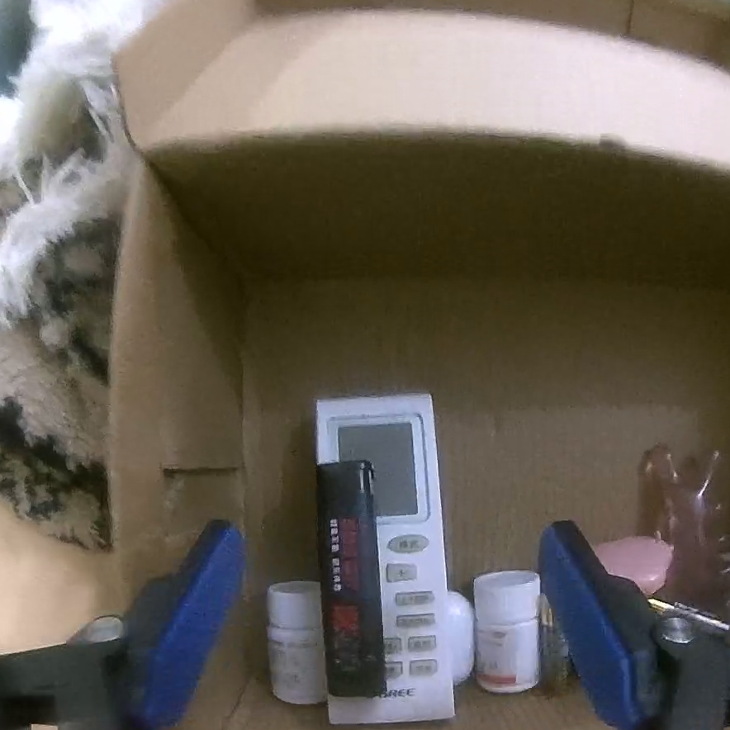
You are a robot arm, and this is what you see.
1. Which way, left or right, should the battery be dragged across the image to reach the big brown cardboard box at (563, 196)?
Right
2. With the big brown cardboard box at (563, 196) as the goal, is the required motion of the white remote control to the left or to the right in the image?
Right
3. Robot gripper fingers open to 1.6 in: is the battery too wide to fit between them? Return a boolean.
False
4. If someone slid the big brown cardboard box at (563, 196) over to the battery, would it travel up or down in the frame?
Down
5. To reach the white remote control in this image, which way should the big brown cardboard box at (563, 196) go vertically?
Down
